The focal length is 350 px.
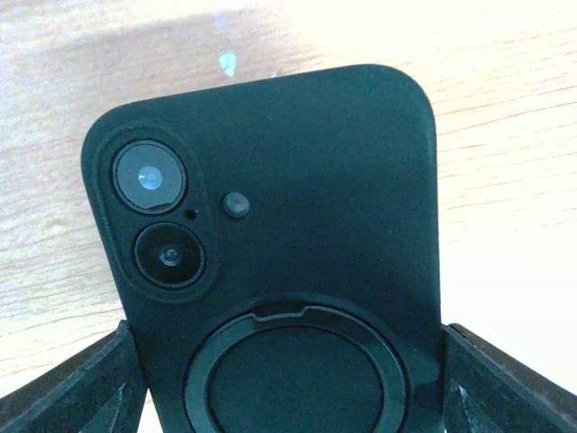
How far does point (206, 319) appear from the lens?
83 mm

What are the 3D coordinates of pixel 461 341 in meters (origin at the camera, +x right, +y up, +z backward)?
(0.041, -0.029, -0.081)

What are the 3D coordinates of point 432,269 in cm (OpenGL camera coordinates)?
(3.2, -1.1, -7.8)

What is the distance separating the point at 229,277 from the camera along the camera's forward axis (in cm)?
8.0

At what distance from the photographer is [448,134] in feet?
0.399

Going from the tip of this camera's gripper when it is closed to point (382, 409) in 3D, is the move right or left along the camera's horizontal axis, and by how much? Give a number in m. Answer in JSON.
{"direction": "right", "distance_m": 0.023}

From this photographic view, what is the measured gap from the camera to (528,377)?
0.211 ft

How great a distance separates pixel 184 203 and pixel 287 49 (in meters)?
0.074

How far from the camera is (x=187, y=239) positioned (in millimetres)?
78

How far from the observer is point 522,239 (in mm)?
124

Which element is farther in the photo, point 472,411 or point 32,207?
point 32,207

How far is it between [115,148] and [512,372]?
0.294 ft

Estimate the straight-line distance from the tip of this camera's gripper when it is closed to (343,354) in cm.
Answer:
1.7

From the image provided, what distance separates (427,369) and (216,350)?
0.051 m

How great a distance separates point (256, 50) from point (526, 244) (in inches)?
4.59

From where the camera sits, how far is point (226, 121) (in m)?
0.072

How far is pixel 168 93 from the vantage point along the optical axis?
121mm

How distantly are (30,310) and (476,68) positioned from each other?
0.180m

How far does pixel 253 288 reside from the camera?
80mm

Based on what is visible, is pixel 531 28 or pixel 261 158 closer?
pixel 261 158

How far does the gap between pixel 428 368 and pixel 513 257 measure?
0.066 meters

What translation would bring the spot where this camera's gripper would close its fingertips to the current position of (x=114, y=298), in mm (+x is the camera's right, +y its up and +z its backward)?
(-63, 6, -32)

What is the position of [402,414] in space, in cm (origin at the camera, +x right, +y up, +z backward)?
(2.9, -4.9, -8.7)

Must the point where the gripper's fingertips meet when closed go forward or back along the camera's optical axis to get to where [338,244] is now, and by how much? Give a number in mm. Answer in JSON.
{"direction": "back", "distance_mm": 18}
